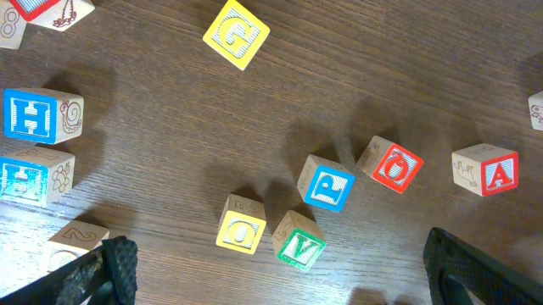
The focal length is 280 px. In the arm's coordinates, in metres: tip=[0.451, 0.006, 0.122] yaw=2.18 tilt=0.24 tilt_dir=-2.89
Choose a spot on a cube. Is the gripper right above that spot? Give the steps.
Cube: at (236, 34)
Where the gripper would land: (256, 158)
Error right in the picture ≈ -0.013 m
Error up in the picture ≈ 0.087 m
Picture right, in the arm's axes = (cos(yaw), sin(yaw)) = (cos(2.18), sin(2.18)) = (-0.572, 0.820)
Picture up, in the arm's axes = (-sin(yaw), cos(yaw)) = (-0.820, -0.572)
Move = error right × picture right + error up × picture up = -0.013 × (-0.572, 0.820) + 0.087 × (-0.820, -0.572) = (-0.064, -0.060) m
New position = tip + move = (0.451, 0.006) + (-0.064, -0.060) = (0.387, -0.054) m
Distance to move = √((-0.064)² + (-0.060)²) = 0.088 m
Lined up (within 0.02 m)? 0.088 ≥ 0.02, so no
